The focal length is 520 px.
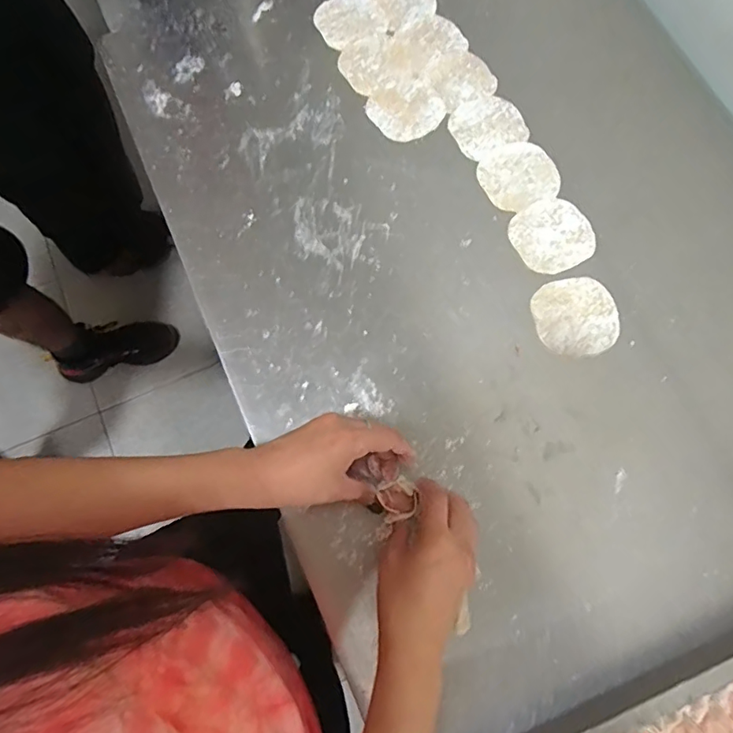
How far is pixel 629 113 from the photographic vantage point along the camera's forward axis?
0.579 meters

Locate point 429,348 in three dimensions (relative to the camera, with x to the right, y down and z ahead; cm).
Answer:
(6.1, -1.7, 50.6)

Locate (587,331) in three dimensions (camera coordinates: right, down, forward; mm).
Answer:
(214, -34, 506)

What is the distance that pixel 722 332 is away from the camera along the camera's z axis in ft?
1.669

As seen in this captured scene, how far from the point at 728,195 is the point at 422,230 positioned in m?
0.323

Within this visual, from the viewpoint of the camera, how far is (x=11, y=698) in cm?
15.4

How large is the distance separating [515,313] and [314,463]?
0.834ft

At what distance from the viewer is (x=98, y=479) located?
346 millimetres

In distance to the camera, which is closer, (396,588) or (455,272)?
(396,588)

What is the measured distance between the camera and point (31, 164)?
3.300 feet

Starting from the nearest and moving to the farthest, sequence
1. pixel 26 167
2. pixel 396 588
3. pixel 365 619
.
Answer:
1. pixel 396 588
2. pixel 365 619
3. pixel 26 167

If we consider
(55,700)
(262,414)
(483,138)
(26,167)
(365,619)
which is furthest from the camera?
(26,167)

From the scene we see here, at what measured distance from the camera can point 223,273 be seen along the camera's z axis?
0.527 metres

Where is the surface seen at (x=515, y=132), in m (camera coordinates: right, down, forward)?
(0.163, -0.255, 0.570)

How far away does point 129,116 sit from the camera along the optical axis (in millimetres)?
580

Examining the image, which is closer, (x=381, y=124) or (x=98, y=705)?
(x=98, y=705)

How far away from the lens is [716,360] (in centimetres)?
50.0

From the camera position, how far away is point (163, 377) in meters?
1.312

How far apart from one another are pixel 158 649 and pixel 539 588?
0.316 meters

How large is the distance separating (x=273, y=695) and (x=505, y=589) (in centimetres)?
20.6

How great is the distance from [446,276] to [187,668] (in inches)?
15.65

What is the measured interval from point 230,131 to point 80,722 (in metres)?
0.554
